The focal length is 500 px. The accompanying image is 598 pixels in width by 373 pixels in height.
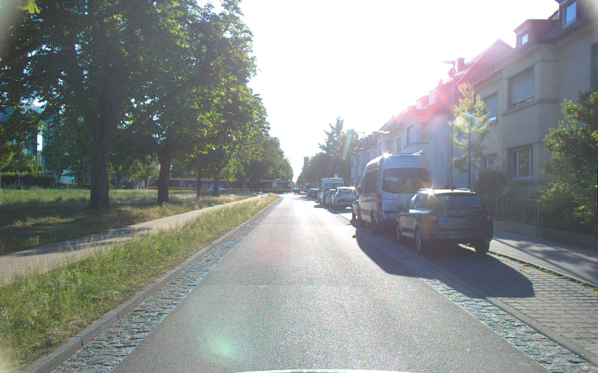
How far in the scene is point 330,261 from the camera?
1015 cm

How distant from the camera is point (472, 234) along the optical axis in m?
11.2

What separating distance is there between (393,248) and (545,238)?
15.4 feet

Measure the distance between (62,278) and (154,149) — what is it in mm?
23749

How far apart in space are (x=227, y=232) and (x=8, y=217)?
7.83 m

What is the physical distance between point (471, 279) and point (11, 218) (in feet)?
48.6

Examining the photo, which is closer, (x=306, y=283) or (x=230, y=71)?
(x=306, y=283)

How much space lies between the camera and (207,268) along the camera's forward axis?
9.42 m

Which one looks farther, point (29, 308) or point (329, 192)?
point (329, 192)

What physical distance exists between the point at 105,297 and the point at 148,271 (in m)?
2.03

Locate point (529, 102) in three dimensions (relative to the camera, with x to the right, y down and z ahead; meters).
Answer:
(9.21, -3.15, 20.57)

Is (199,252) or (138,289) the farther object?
(199,252)

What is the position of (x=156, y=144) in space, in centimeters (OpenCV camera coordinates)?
(-897, -225, 3056)

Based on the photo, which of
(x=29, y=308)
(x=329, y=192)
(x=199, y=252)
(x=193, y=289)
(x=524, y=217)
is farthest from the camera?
(x=329, y=192)

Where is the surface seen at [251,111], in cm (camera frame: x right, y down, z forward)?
(-305, -405, 2946)

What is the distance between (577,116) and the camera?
13.2m

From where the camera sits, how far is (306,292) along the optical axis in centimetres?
727

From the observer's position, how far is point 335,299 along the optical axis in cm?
663

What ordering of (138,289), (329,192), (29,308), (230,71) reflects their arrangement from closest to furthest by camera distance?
(29,308) → (138,289) → (230,71) → (329,192)

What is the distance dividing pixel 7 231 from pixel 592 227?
48.8 ft

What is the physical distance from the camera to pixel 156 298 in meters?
6.91

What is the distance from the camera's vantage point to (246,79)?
852 inches

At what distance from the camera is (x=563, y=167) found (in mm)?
13648
